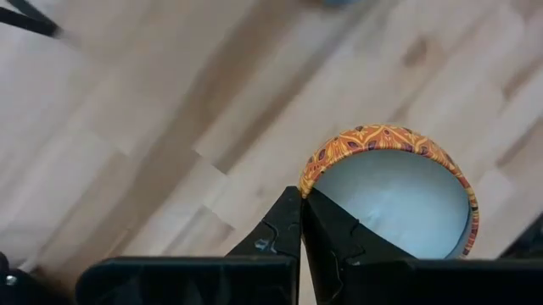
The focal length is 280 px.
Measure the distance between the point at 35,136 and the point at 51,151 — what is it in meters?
0.019

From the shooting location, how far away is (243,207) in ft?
0.962

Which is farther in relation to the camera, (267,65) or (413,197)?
(267,65)

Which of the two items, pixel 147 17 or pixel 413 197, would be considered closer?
pixel 413 197

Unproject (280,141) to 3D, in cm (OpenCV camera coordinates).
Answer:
(0.7, -1.3, 28.3)

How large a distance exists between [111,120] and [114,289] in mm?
269

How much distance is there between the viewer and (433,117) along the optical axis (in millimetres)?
294

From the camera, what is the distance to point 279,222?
73 mm

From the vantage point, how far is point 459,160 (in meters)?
0.307

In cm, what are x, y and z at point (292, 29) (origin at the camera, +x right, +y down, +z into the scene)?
(1.8, -12.1, 26.3)

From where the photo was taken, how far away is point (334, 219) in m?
0.075

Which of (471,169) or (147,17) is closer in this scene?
(147,17)

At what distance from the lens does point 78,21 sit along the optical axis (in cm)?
24.4

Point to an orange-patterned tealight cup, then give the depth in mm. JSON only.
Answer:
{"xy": [389, 198], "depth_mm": 106}

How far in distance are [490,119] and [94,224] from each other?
44.0 cm

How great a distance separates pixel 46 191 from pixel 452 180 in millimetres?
338

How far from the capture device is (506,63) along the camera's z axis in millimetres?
290

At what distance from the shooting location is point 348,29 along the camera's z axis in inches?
10.55
